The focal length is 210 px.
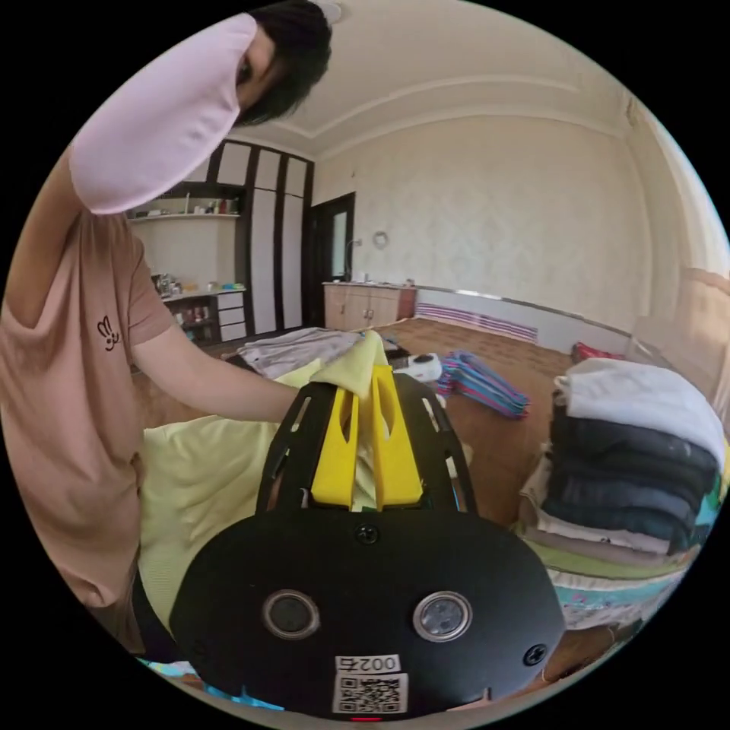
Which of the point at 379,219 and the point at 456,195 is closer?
the point at 456,195

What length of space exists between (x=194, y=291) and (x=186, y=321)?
432 millimetres

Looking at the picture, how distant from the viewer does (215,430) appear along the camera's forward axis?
1.225 feet

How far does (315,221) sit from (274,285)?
133.5 centimetres

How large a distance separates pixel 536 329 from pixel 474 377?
5.487 ft

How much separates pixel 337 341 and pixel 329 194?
3208 mm

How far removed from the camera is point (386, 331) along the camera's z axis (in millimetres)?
1666

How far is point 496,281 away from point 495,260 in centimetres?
22.0

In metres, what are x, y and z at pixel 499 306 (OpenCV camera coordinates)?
(1.338, -0.614, 1.863)

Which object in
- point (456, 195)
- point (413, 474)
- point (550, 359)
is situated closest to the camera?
point (413, 474)

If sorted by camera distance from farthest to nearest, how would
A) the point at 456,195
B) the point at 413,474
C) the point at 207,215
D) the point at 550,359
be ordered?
the point at 207,215 → the point at 456,195 → the point at 550,359 → the point at 413,474

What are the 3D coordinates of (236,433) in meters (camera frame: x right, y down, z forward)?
(-0.272, 0.136, 0.385)

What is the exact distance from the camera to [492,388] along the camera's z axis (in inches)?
24.32

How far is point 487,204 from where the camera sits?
1.61m

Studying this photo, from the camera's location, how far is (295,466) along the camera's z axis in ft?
0.22

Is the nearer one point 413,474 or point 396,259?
point 413,474

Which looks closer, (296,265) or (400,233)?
(400,233)

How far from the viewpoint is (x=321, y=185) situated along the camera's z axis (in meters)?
2.86

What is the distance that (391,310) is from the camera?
7.233 ft

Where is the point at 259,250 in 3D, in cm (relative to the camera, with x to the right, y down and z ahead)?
(-163.5, -177.7, 271.9)

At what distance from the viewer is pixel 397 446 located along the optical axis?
7.4 cm

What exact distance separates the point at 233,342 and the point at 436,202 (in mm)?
3258

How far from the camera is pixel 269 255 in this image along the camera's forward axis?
2.86 meters
